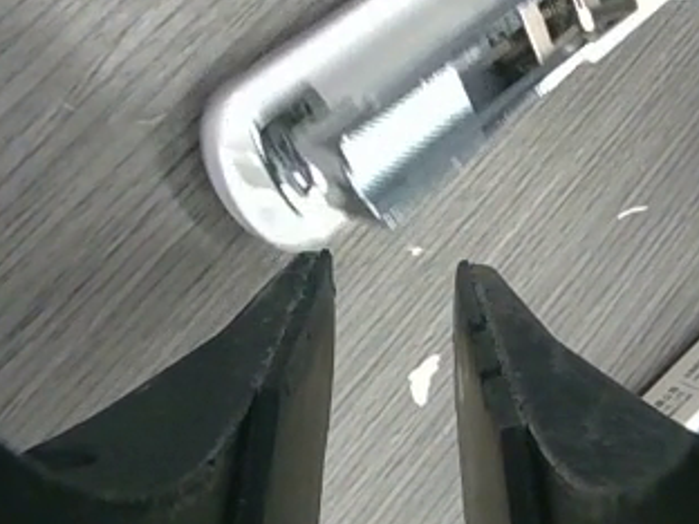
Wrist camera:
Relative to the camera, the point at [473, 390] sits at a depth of 94 mm.
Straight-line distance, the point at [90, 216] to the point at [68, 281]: 11 mm.
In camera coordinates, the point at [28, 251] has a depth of 150 mm.
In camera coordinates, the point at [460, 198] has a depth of 192 mm.
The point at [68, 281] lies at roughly 154 mm from the camera.
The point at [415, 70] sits 168 mm from the camera.
